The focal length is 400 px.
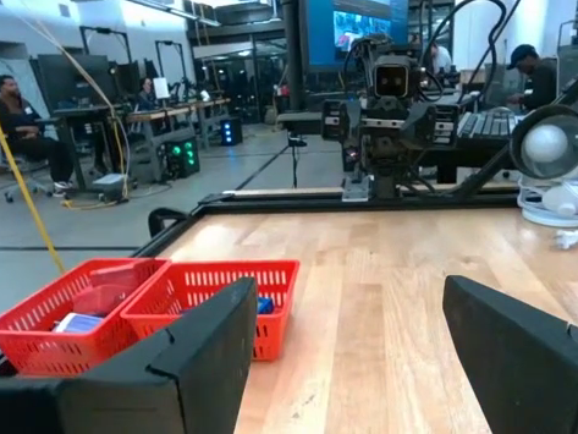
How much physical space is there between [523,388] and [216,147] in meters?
5.760

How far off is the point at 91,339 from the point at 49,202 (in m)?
4.451

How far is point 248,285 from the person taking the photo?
100 mm

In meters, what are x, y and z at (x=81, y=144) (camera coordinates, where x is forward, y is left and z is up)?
(4.206, 2.138, 0.745)

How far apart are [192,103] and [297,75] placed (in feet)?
12.624

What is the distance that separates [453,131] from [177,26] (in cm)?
562.1

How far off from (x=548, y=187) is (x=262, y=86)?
5.031m

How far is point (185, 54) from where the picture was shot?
17.217 ft

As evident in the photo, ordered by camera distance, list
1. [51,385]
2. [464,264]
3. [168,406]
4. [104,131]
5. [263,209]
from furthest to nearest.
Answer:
[104,131] > [263,209] > [464,264] > [168,406] > [51,385]

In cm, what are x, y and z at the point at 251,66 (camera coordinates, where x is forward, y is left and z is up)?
(523.5, 48.8, 197.1)

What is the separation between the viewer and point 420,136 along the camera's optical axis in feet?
1.626

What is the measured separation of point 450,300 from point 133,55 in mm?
5778

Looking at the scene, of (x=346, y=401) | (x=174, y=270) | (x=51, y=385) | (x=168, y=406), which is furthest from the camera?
(x=174, y=270)

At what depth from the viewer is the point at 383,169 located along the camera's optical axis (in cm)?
72.5

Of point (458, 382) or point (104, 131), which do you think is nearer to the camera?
point (458, 382)

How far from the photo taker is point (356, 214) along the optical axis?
72.9cm

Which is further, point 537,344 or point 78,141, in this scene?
point 78,141

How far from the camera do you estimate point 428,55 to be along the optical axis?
544mm

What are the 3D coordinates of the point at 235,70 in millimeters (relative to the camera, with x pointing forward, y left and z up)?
(5267, 699, 1930)

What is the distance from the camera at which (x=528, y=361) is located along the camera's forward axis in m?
0.068

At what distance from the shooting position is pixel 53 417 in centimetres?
3.7

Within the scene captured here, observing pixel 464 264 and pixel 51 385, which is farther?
pixel 464 264

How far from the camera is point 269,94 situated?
5288mm
